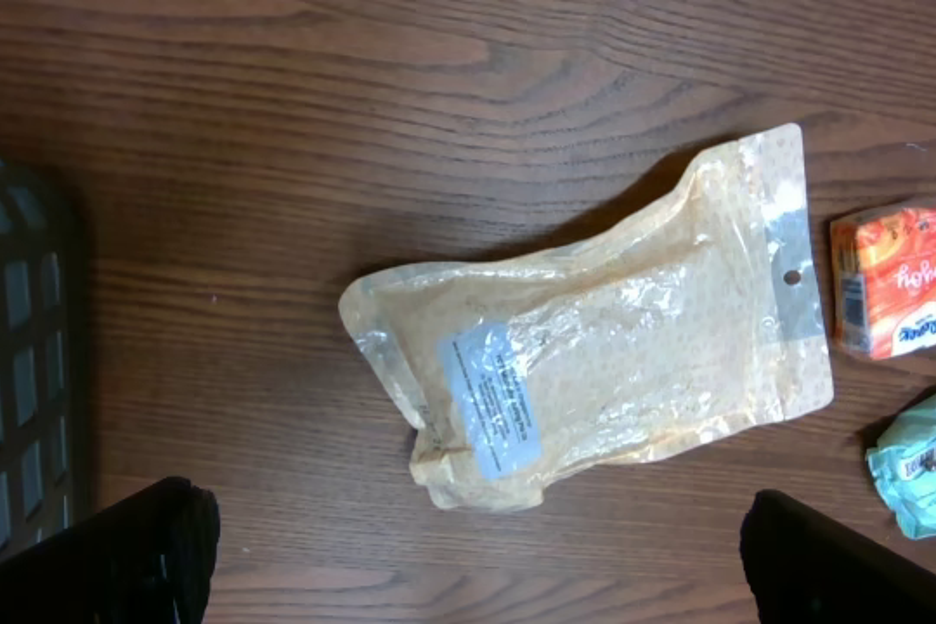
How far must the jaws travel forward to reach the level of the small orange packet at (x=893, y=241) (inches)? 8 inches from the fingertips.
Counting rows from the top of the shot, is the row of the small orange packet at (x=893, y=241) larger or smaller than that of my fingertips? The row number is smaller for the small orange packet at (x=893, y=241).
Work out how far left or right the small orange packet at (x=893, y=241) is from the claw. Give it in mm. 211 millimeters to the right, roughly.
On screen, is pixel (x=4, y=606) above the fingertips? No.
